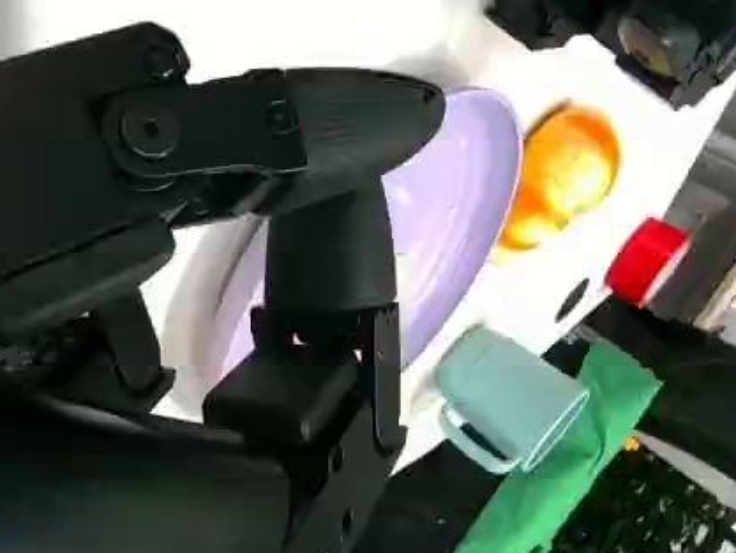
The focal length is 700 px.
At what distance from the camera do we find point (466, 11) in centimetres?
28.1

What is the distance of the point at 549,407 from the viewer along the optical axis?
19.66 inches

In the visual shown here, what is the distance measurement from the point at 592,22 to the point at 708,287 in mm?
2212

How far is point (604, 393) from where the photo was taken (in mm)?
1173

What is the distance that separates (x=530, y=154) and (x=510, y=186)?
4.4 cm

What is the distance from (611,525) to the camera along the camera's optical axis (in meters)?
4.202

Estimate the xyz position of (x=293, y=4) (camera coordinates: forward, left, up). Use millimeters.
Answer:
(204, 22, 79)

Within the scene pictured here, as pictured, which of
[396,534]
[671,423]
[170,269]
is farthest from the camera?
[671,423]

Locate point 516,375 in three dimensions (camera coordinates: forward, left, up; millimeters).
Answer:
(516, -107, -73)

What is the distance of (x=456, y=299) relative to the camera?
401 mm

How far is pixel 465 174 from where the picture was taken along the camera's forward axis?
0.363 m

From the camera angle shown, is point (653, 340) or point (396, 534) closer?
point (396, 534)

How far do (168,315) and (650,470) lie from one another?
15.177 feet

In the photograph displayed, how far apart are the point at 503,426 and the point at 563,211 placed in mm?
175

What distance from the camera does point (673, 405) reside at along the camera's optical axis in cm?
147.4

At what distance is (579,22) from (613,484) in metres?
4.495

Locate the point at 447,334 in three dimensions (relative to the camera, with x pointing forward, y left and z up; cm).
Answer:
(50.9, -5.6, -4.3)

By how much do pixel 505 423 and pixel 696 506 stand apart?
4.414 meters

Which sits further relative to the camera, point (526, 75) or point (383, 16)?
point (526, 75)

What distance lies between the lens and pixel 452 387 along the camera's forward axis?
1.741 feet

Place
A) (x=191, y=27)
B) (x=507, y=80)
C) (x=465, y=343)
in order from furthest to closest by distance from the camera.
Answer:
1. (x=465, y=343)
2. (x=507, y=80)
3. (x=191, y=27)

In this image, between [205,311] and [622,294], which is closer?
[205,311]

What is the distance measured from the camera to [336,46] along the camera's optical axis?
231 millimetres
